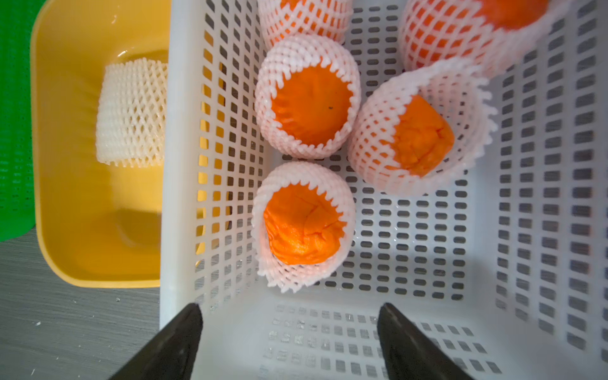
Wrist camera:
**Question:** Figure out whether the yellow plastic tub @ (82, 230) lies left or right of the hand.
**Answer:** left

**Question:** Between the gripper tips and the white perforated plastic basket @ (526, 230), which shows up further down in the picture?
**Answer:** the gripper tips

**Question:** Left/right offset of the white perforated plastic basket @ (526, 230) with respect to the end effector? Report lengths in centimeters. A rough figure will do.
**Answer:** right by 17 centimeters

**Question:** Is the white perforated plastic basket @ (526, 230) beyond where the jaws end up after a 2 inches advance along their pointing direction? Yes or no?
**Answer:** yes

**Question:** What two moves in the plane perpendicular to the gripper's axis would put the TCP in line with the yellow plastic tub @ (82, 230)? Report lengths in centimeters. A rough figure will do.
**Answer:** left by 21 centimeters, down by 4 centimeters

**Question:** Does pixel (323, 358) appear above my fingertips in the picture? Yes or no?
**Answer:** no

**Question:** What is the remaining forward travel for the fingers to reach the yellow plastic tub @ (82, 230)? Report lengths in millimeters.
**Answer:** 106 millimeters

